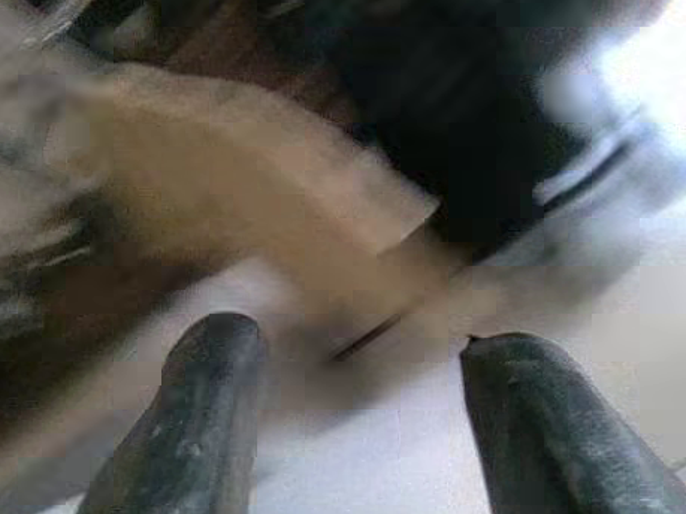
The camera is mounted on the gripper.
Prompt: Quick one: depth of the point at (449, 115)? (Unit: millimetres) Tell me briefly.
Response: The distance from the camera to the point at (449, 115) is 871 mm.

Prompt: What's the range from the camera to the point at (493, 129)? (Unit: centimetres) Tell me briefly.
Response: In this image, the depth of the point at (493, 129) is roughly 87.6 cm.

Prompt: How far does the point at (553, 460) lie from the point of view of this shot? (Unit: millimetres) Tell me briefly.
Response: In this image, the depth of the point at (553, 460) is roughly 67 mm.

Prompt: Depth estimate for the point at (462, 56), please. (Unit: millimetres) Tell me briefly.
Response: Along the camera's viewing axis, the point at (462, 56) is 849 mm out.

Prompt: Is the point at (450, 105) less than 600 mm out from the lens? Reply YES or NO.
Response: NO

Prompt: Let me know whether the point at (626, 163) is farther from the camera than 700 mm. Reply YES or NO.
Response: YES

